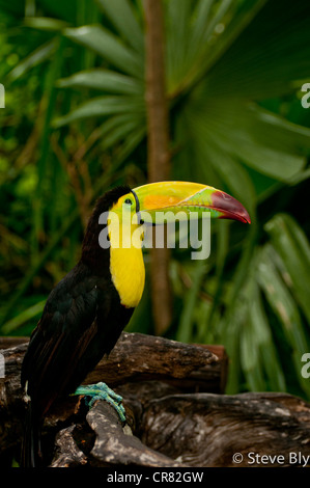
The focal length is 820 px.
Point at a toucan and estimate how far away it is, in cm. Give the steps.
Pixel: (102, 295)
Endpoints: (21, 463), (174, 181)
Apparent size = √((174 − 21)² + (463 − 181)²) = 321 px
Real size ≈ 40.0 cm
Distance = focal length × real size / apparent size = 820 × 40.0 / 321 = 102.2 cm
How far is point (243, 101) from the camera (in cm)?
146.3
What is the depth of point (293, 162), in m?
1.392
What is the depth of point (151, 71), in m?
1.498
